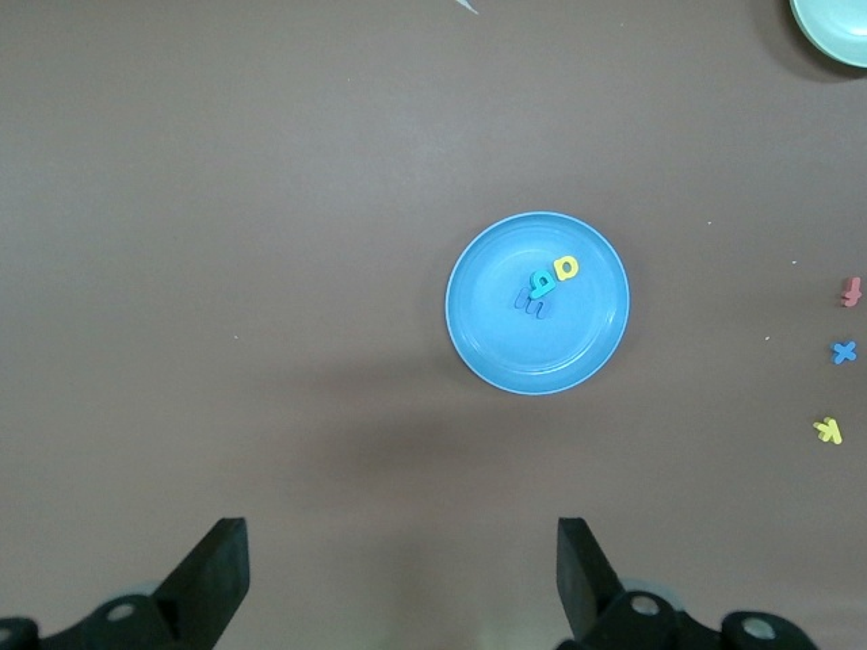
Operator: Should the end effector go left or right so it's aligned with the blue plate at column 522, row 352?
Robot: right
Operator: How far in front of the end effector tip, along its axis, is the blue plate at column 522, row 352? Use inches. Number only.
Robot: 16.7
